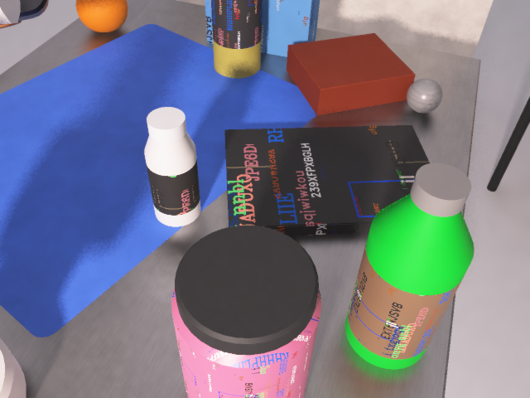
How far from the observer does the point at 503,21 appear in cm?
235.5

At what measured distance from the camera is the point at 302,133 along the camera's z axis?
541 millimetres

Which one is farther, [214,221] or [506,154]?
[506,154]

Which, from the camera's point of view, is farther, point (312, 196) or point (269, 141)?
point (269, 141)

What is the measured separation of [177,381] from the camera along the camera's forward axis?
1.174 feet

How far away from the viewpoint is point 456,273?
0.964 ft

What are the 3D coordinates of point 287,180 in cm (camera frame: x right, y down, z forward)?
(2.2, -1.8, 48.8)

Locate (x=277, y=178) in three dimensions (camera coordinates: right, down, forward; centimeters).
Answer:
(1.2, -2.0, 48.9)

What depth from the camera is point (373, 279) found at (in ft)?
1.049

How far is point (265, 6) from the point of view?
636 mm

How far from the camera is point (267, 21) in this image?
0.650 m

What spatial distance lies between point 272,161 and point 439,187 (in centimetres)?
25.0

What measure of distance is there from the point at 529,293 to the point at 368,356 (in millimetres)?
1096

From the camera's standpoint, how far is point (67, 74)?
63.1cm

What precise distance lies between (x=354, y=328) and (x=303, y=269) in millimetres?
116

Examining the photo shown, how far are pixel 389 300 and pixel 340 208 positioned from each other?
157 millimetres

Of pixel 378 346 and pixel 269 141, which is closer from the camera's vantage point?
pixel 378 346
